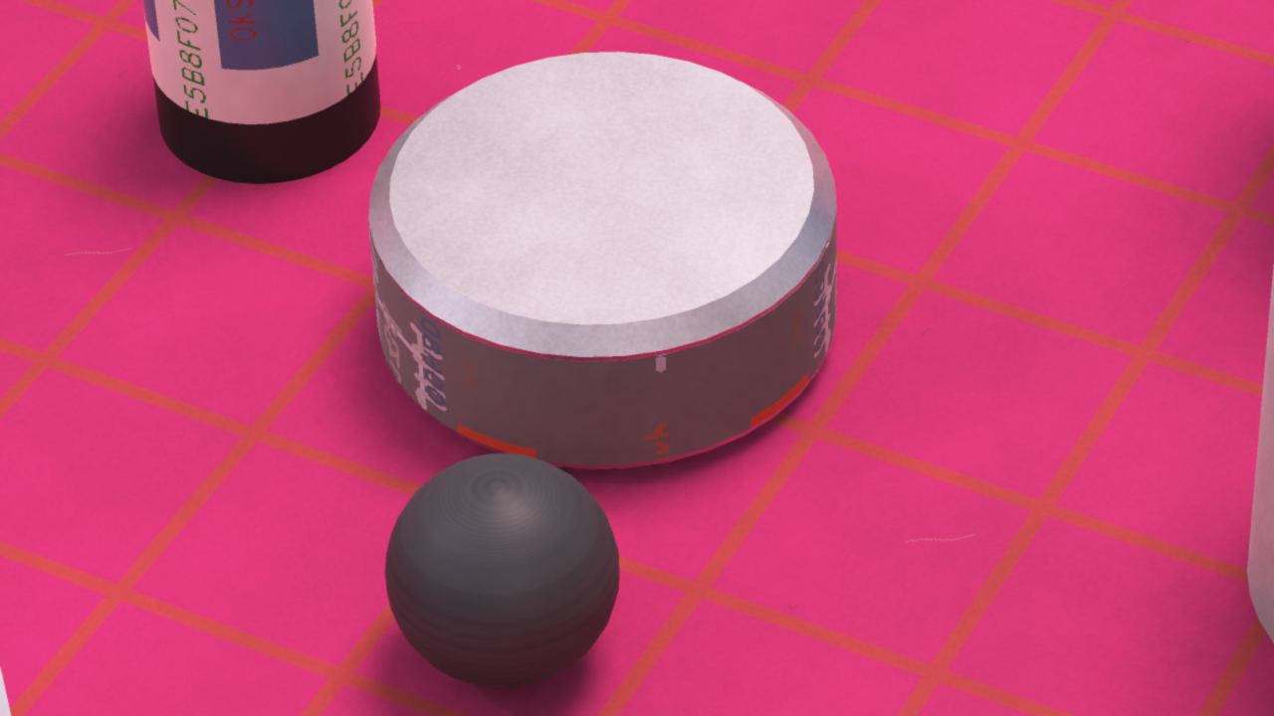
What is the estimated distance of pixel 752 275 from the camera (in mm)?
796

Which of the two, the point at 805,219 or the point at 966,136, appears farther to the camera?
the point at 966,136

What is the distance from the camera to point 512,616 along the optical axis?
0.745 meters

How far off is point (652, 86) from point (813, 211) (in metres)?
0.046

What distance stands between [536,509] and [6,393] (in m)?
0.130

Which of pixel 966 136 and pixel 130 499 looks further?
pixel 966 136

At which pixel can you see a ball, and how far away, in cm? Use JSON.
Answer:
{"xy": [502, 571], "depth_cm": 74.4}

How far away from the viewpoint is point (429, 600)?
2.456ft

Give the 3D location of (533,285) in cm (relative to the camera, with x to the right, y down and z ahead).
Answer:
(-1.8, -1.3, 79.5)

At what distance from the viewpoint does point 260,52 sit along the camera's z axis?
85.1cm

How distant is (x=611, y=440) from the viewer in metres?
0.800

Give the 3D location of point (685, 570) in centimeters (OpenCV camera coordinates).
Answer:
(0.8, 3.7, 79.1)

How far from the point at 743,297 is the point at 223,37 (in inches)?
4.82

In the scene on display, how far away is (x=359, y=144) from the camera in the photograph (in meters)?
0.880

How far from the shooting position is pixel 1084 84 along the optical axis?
0.889m

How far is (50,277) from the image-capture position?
2.803 feet

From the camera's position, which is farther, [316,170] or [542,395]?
[316,170]

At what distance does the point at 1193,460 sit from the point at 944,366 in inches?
2.00
